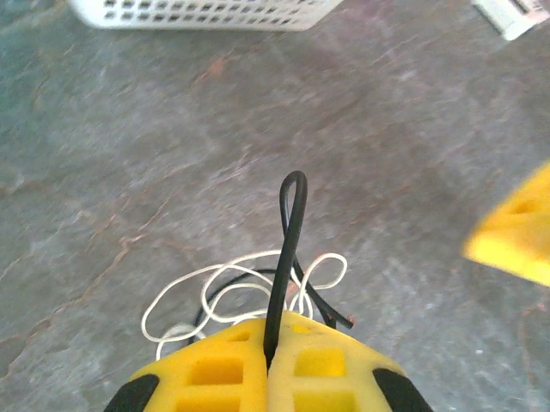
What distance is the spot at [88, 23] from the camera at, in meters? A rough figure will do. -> 0.24 meters
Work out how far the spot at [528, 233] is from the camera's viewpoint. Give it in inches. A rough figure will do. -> 4 inches
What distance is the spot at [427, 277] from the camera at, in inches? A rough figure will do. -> 11 inches
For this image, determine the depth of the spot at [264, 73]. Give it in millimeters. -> 281 millimeters
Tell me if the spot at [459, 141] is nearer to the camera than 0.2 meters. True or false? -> false
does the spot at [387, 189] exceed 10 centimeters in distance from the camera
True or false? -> true
